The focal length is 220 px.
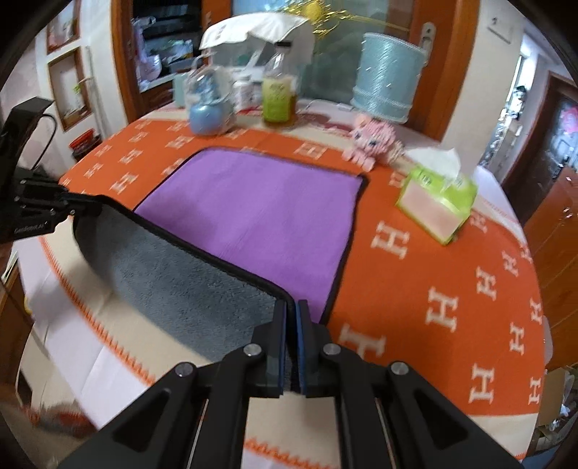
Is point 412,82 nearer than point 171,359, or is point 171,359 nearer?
point 171,359

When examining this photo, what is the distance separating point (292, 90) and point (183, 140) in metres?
0.244

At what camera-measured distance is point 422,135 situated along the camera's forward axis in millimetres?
525

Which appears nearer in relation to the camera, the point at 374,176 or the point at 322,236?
the point at 322,236

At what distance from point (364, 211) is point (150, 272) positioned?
26.5 cm

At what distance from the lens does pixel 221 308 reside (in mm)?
163

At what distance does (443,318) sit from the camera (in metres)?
0.197

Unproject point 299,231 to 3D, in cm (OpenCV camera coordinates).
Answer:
(1.1, -1.9, 24.9)

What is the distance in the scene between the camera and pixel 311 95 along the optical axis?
649 millimetres

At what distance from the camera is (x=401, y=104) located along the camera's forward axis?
33.2 centimetres

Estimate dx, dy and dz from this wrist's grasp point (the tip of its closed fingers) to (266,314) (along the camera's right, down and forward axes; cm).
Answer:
(-1.8, 1.2, 2.7)

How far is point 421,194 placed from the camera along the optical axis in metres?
0.255

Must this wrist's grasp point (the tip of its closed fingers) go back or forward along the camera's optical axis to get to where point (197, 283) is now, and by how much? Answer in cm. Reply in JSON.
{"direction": "forward", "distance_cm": 4.0}

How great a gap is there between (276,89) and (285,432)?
0.492 metres

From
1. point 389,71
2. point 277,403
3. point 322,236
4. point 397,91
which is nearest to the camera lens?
point 277,403

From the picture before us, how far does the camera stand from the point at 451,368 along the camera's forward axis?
0.161 metres

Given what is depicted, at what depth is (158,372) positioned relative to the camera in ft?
0.495

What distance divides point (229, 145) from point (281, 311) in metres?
0.362

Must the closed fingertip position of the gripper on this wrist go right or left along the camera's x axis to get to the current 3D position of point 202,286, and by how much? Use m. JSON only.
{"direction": "left", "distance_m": 0.072}

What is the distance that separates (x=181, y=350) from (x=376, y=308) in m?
0.191

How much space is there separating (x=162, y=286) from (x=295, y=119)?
410mm

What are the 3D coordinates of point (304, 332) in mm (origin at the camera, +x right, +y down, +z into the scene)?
(6, 37, 91)

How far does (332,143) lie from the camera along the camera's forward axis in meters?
0.399

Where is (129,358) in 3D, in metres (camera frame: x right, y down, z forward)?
(-0.156, 0.107, 0.153)

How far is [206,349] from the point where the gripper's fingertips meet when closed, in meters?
0.088

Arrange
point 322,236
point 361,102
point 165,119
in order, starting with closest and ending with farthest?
1. point 322,236
2. point 361,102
3. point 165,119

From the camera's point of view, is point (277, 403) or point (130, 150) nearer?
point (277, 403)
